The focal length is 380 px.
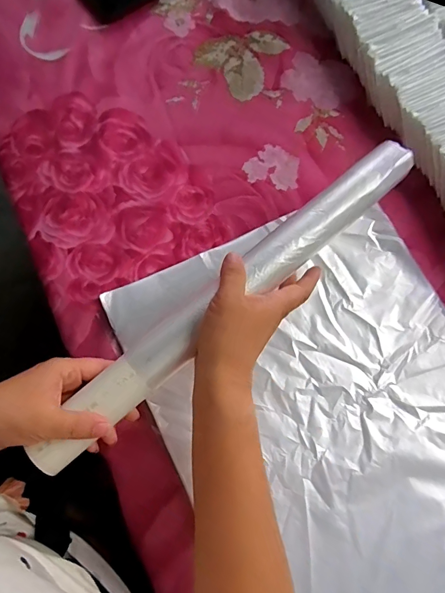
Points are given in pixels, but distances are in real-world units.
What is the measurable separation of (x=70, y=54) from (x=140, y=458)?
1.554ft

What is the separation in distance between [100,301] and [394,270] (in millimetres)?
302

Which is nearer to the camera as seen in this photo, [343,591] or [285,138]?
[343,591]

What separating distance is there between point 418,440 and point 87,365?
1.005 feet

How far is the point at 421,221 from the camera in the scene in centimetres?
43.2

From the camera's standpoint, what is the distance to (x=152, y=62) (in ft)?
1.506

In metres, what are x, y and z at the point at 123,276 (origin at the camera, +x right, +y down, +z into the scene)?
(-0.103, -0.020, 0.385)

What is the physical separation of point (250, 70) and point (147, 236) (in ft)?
0.796

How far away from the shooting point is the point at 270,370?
37.2 cm

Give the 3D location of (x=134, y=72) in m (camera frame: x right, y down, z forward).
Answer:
(-0.106, -0.268, 0.455)

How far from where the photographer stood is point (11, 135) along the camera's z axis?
42.5cm

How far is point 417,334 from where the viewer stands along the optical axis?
1.291ft

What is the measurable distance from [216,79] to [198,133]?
0.074m

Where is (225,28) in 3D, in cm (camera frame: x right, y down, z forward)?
(0.1, -33.0, 48.1)

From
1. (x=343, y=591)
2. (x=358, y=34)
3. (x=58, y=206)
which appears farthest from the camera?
(x=358, y=34)

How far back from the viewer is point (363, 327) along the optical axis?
1.289 feet

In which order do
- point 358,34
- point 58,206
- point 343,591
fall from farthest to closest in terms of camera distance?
point 358,34
point 58,206
point 343,591

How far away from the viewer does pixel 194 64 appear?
464 mm

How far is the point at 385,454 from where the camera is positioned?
1.171 ft

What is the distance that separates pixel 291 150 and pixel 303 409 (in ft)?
0.932

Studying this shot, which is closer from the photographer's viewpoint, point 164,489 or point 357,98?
point 164,489

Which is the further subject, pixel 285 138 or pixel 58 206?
pixel 285 138

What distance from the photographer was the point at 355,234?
416mm
